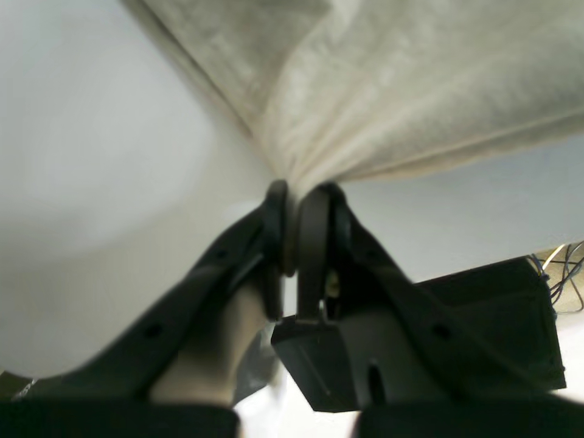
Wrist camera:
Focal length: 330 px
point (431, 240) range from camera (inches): 6.1
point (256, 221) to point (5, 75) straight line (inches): 6.5
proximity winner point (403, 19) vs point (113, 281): point (403, 19)
